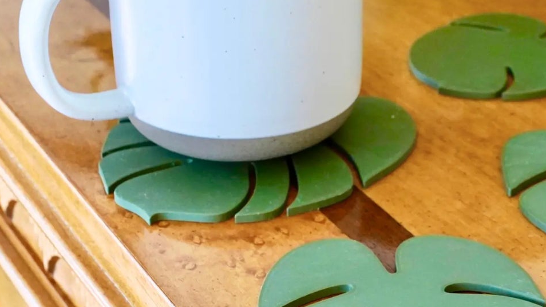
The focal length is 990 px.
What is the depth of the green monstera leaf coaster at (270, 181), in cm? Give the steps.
Endpoints: (100, 176), (414, 146)
Actual size ≈ 13.6 cm
Size in the image = √((414 − 100)² + (176 − 146)²) = 315 px
Distance from the camera = focal length × actual size / size in the image = 990 × 13.6 / 315 = 42.7 cm
